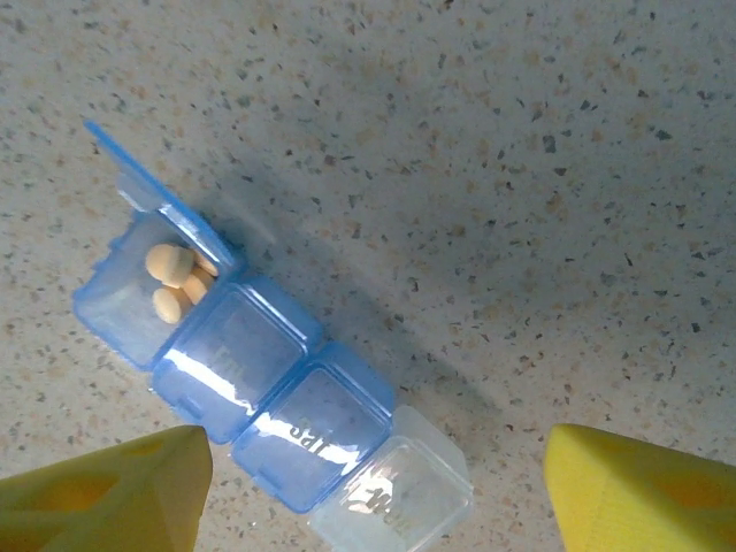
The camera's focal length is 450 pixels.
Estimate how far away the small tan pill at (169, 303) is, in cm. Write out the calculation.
Actual span ≈ 1.0 cm
Edges: (158, 315), (182, 291)
Span in the image = sqrt((182 - 158)^2 + (315 - 291)^2) = 34 px
Depth = focal length * actual span / span in the image = 450 * 1.0 / 34 = 13.2 cm
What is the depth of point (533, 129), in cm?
11.8
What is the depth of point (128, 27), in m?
0.125
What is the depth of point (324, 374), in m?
0.116
